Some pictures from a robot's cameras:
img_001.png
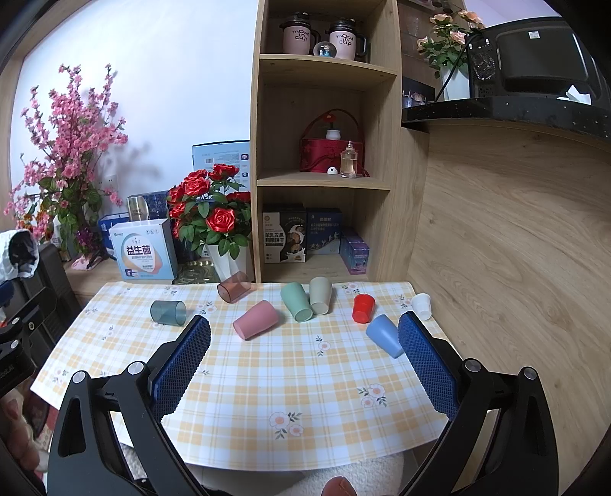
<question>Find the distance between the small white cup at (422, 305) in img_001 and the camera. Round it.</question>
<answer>About 63 centimeters.</answer>
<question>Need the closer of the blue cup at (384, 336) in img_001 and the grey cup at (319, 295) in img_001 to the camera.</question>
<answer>That's the blue cup.</answer>
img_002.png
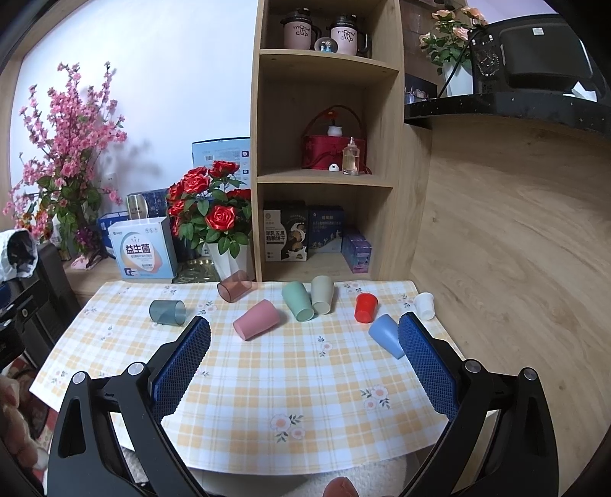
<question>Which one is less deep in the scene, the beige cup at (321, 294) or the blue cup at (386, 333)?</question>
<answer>The blue cup.</answer>
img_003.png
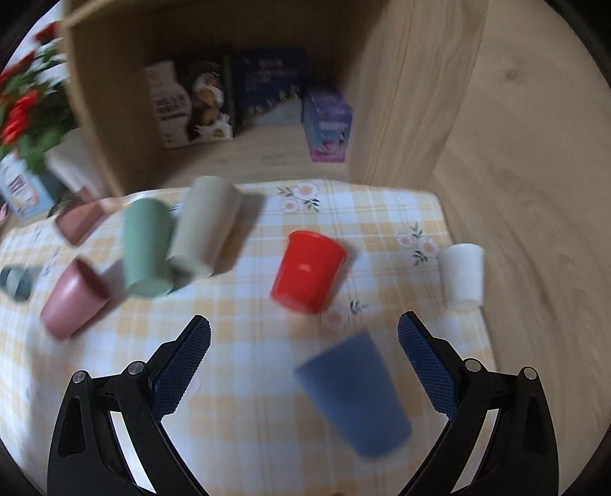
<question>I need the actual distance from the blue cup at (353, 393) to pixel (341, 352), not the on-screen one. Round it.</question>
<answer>3 centimeters or so.</answer>
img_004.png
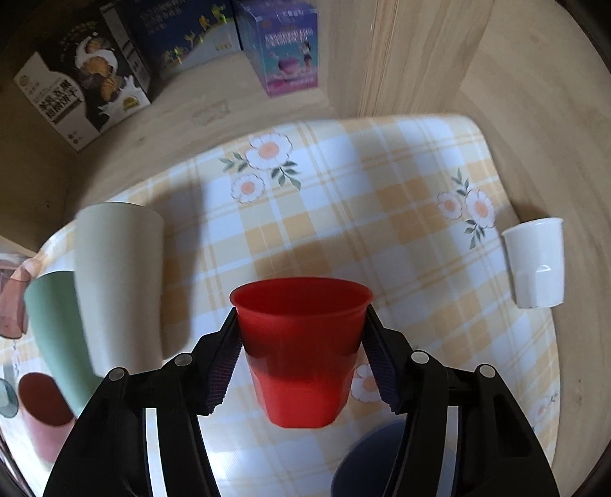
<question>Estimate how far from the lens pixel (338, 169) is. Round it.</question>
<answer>Around 18 centimeters.</answer>
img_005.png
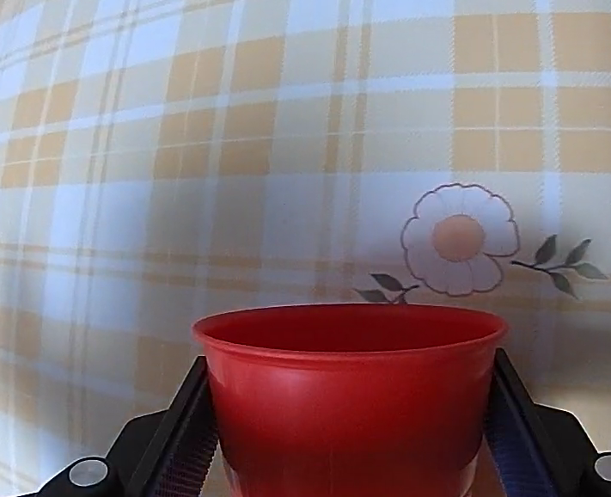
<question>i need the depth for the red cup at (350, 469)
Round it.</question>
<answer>8 centimeters from the camera.</answer>
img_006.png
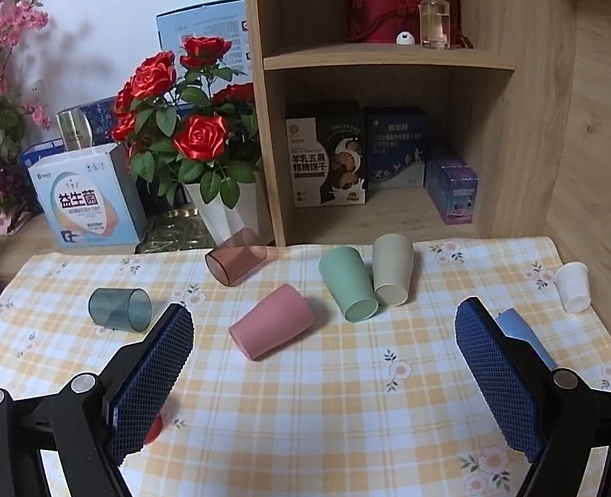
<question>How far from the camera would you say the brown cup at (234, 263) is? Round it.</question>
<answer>About 61 centimeters from the camera.</answer>
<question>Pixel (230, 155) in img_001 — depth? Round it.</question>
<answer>Depth: 85 centimeters.</answer>
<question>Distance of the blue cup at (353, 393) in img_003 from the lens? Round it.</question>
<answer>It's 15 centimeters away.</answer>
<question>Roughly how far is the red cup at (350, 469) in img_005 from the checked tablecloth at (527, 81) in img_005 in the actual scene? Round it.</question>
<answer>Looks like 11 centimeters.</answer>
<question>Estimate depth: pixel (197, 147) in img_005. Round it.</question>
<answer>Roughly 18 centimeters.</answer>
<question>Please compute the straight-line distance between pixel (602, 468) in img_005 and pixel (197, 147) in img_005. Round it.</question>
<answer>Best guess: 15 centimeters.</answer>
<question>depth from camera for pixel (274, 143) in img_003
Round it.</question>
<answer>Roughly 47 centimeters.</answer>
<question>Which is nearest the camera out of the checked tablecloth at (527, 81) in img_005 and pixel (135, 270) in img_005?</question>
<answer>The checked tablecloth at (527, 81) in img_005 is closer to the camera.</answer>
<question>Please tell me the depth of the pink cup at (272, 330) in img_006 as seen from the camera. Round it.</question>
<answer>Roughly 47 centimeters.</answer>
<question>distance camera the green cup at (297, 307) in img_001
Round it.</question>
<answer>The camera is 62 centimeters from the green cup at (297, 307) in img_001.</answer>
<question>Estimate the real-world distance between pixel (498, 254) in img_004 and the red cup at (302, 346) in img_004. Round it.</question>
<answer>19 centimeters or so.</answer>
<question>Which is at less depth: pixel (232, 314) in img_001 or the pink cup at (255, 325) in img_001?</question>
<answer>The pink cup at (255, 325) in img_001, it seems.</answer>
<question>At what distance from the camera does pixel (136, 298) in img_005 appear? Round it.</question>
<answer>18 centimeters.</answer>
